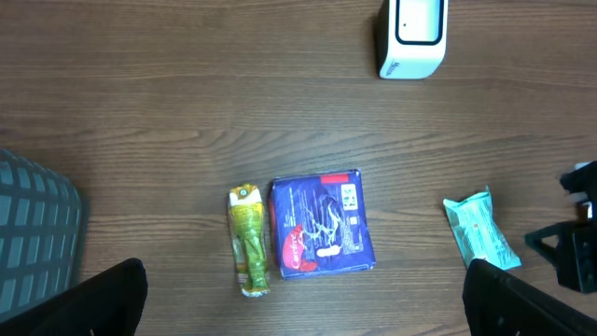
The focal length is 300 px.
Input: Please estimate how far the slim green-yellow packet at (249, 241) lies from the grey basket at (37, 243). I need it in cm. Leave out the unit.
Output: 21.5
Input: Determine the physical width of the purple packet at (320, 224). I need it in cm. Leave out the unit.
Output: 12.3
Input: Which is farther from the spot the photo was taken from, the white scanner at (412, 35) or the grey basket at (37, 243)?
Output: white scanner
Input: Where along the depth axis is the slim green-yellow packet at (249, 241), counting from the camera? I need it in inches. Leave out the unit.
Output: 14.5
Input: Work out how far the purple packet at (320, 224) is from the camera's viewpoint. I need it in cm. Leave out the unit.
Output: 38.0
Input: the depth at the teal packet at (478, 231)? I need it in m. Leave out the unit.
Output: 0.425
